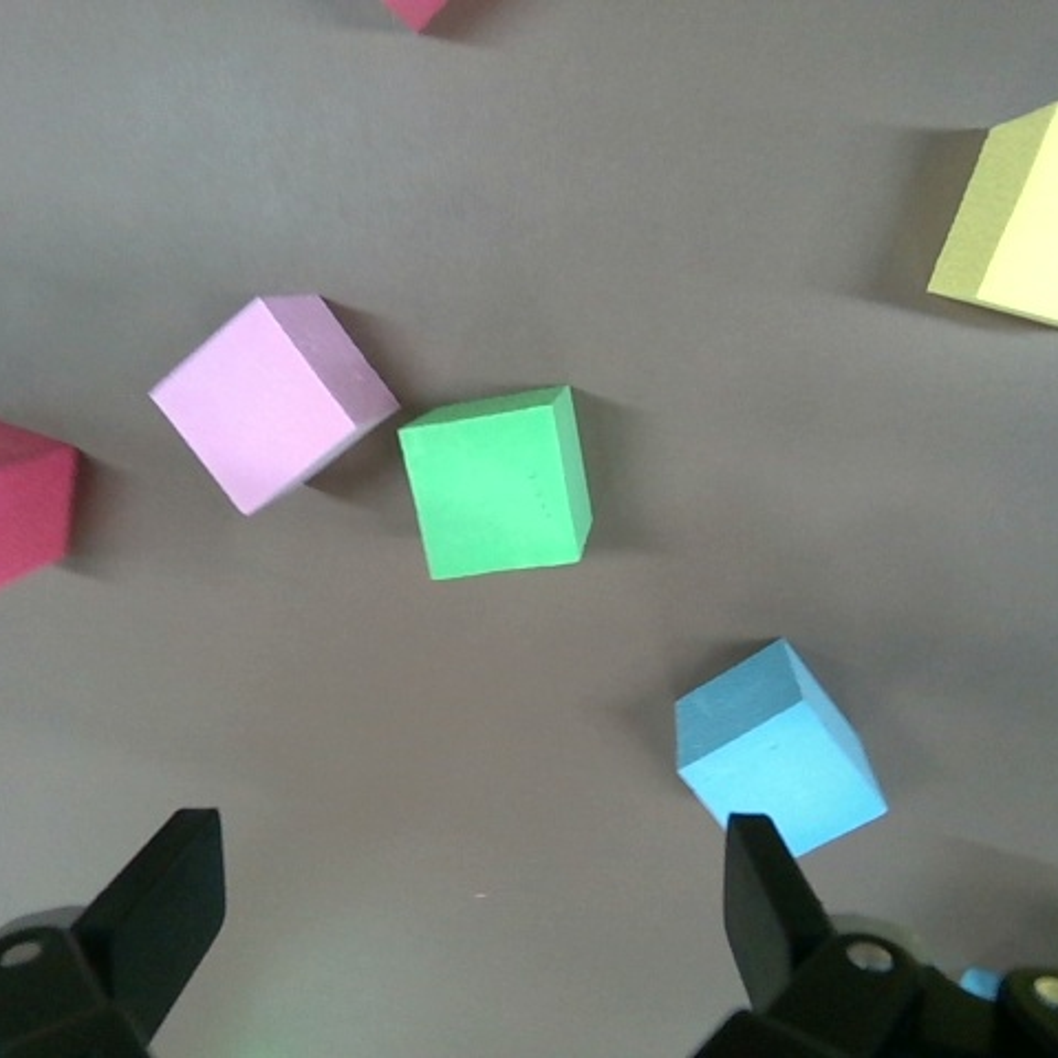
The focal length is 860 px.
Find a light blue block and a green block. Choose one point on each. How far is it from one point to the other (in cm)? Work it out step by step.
Light blue block: pixel (768, 748), depth ≈ 33.9 cm
Green block: pixel (492, 463), depth ≈ 32.1 cm
Gap across the image ≈ 15.6 cm
Depth gap = 33.9 − 32.1 = 1.8 cm
Total distance = √(gap across the image² + depth gap²) = √(15.6² + 1.8²) = 15.7 cm
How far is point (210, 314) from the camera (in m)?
0.384
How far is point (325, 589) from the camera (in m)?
0.417
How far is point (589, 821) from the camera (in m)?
0.433
